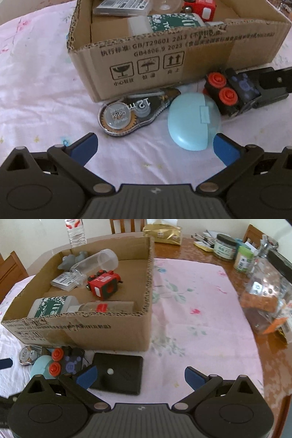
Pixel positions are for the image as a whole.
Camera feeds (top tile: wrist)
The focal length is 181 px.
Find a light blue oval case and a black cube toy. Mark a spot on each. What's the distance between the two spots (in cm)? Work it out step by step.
Light blue oval case: at (191, 120), depth ≈ 15.7 cm
Black cube toy: at (232, 91), depth ≈ 16.7 cm
Offset in the image plane ≈ 5.1 cm
Depth offset = 16.7 - 15.7 = 1.0 cm
Distance = √(offset in the image plane² + depth offset²) = √(5.1² + 1.0²) = 5.2 cm
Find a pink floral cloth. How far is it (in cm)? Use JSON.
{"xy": [24, 74], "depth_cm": 20.4}
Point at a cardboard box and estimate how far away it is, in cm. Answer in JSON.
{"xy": [157, 57], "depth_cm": 15.5}
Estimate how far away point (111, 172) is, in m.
0.147
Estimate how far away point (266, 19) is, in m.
0.208
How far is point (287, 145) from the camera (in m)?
0.160
